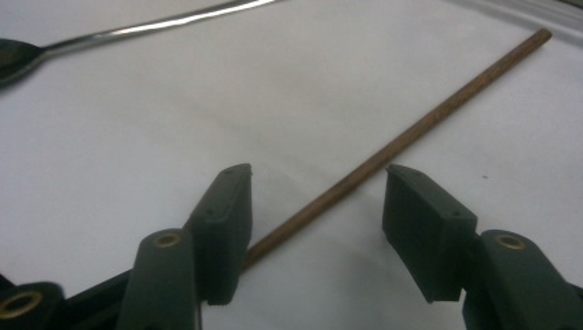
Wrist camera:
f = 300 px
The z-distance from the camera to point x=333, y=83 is 14 cm.
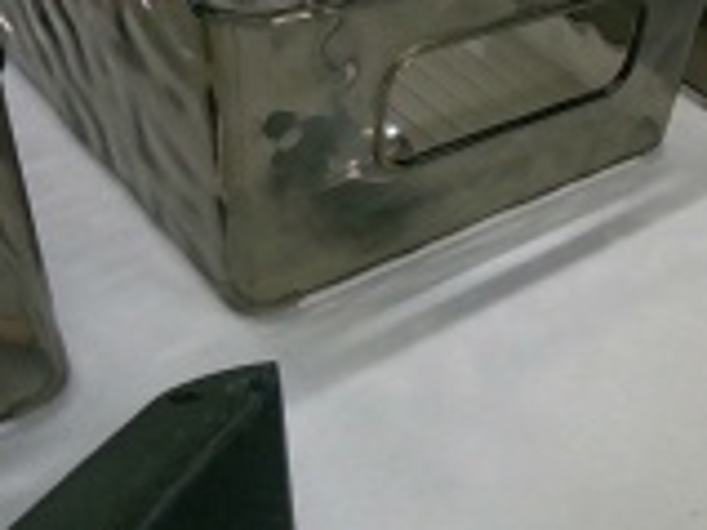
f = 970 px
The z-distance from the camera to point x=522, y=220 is 27 cm.
